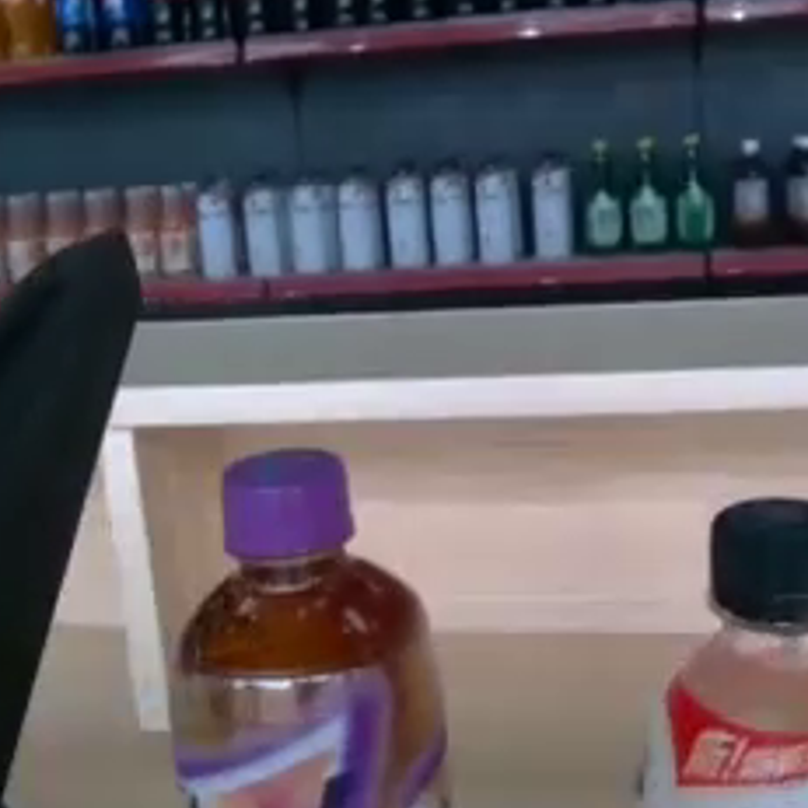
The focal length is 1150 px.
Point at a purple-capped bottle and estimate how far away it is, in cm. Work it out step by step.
Position in the image: (302, 697)
Opposite edges: (172, 675), (434, 662)
Size in pixels = √((434 - 172)² + (675 - 662)²) = 262 px
Physical size ≈ 5.3 cm
Depth = focal length × physical size / size in pixels = 1150 × 5.3 / 262 = 23.3 cm
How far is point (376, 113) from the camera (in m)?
2.179
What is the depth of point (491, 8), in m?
2.005
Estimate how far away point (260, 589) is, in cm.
22.7
